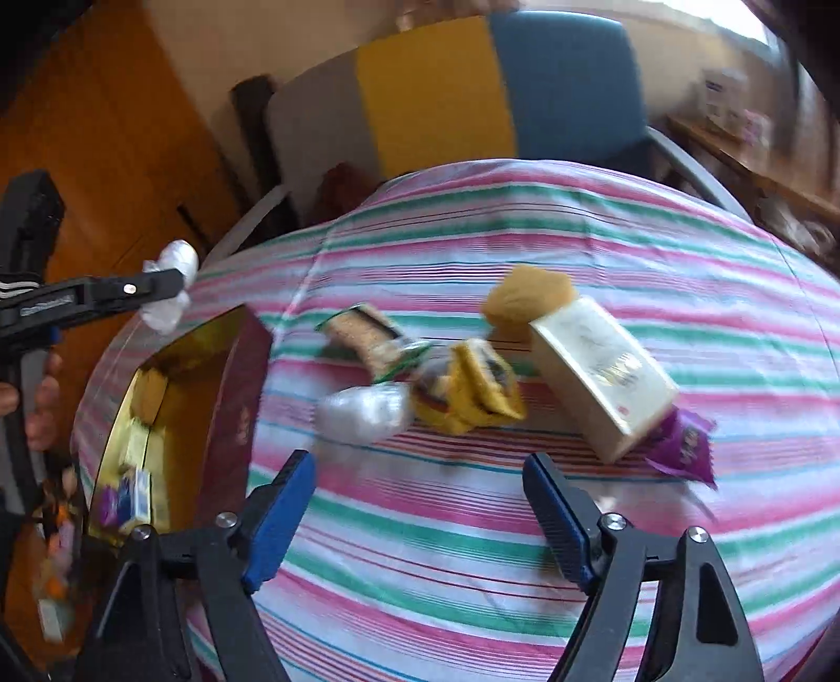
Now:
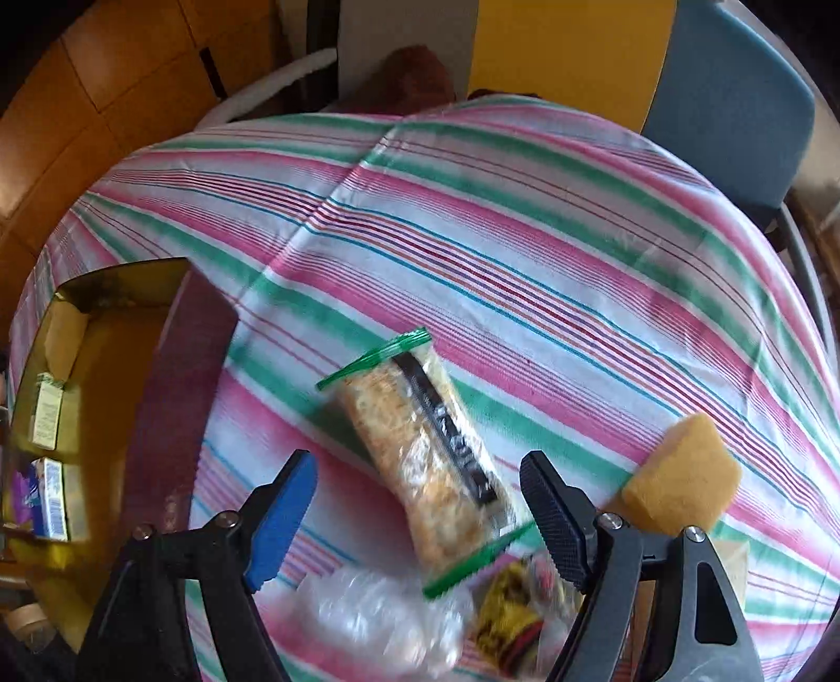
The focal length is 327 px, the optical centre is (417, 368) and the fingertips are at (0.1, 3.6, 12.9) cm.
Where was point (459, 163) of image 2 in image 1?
[370, 230]
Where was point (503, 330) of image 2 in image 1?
[405, 290]
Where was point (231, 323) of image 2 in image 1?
[270, 341]
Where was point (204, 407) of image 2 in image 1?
[260, 382]
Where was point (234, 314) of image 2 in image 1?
[272, 336]
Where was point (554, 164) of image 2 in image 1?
[417, 206]
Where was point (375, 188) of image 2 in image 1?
[330, 260]
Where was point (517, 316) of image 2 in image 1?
[411, 282]
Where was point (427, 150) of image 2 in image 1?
[353, 231]
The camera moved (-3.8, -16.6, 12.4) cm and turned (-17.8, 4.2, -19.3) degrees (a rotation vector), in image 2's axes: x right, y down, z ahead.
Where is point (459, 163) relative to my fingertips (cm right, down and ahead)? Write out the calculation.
Match in image 1: (370, 230)
Lens distortion: too large to triangulate
Depth by eye ≈ 21.2 cm
Right of the camera ≈ 3.2 cm
Down from the camera ≈ -15.7 cm
Offset = (right, down, depth) - fingertips = (3.2, -15.7, 21.2) - (0.1, 3.6, 12.9) = (3.1, -19.3, 8.3) cm
Is that point where the fingertips would close? no
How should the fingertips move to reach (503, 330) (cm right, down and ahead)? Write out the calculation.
Match in image 1: (405, 290)
Lens distortion: small
Corrected for the turn = (405, 290) rotated by (17.8, -4.2, 19.3) degrees = (427, 168)
Parallax in y = 168 - 330 = -162 px
Pixels from centre = 168 - 368 = -200 px
Depth = (focal length * move down - pixels from centre * move ahead) / parallax = (327 * (-16.6) - (-200) * 12.4) / (-162) = (-5428.2 - (-2480)) / (-162) = -2948.2 / (-162) = 18.2 cm
Right of the camera = (x - centre x) * depth / focal length = (503 - 417) * 18.2 / 327 = 4.8 cm
Down from the camera = (y - centre y) * depth / focal length = (330 - 368) * 18.2 / 327 = -2.1 cm
Offset = (right, down, depth) - fingertips = (4.8, -2.1, 18.2) - (0.1, 3.6, 12.9) = (4.7, -5.7, 5.3) cm
Is that point where the fingertips would close? no
